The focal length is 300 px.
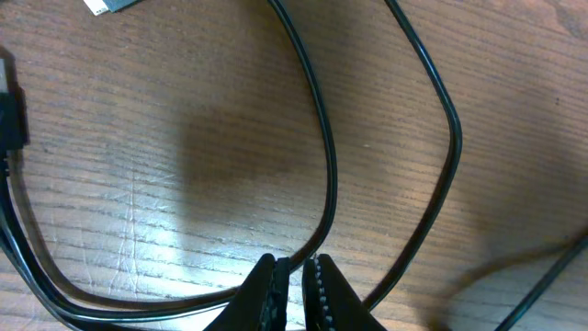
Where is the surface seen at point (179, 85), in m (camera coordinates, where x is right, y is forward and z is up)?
(-0.048, 0.124, 0.033)

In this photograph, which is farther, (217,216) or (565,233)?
(565,233)

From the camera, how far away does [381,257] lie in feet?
0.496

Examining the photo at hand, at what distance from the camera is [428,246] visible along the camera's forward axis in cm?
15.7

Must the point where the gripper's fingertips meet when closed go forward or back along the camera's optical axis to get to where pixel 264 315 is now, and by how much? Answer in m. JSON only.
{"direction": "back", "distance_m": 0.030}

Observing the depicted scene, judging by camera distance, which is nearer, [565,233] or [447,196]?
[447,196]

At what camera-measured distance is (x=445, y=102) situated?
149 mm

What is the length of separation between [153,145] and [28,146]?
0.046 meters

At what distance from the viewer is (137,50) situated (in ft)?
0.391

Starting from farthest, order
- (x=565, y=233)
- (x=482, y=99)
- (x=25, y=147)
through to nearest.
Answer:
(x=565, y=233) → (x=482, y=99) → (x=25, y=147)

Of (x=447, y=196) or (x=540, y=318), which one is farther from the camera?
(x=540, y=318)

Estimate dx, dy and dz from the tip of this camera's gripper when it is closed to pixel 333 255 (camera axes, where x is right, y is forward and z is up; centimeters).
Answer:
(1.9, 5.0, -1.0)

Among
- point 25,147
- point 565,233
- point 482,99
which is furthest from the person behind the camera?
point 565,233

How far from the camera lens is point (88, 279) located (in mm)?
123

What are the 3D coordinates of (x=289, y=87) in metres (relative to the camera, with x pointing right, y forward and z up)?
(-0.003, 0.133, 0.035)

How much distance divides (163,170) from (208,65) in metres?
0.048

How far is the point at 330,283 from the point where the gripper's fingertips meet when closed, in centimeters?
2.5

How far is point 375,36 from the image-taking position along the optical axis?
0.139 metres

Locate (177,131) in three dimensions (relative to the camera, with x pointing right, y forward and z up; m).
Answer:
(-0.050, 0.125, 0.015)

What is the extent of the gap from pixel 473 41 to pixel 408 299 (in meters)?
0.138

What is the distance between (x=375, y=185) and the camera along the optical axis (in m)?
0.147

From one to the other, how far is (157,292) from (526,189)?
0.652 feet

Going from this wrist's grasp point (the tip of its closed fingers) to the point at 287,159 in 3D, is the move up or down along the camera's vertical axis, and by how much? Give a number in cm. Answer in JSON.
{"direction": "up", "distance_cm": 3.7}

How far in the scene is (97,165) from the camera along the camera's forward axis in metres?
0.120

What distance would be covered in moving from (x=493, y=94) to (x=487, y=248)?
3.33 inches

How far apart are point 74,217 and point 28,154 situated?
1.17 inches

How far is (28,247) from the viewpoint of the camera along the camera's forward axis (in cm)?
11.7
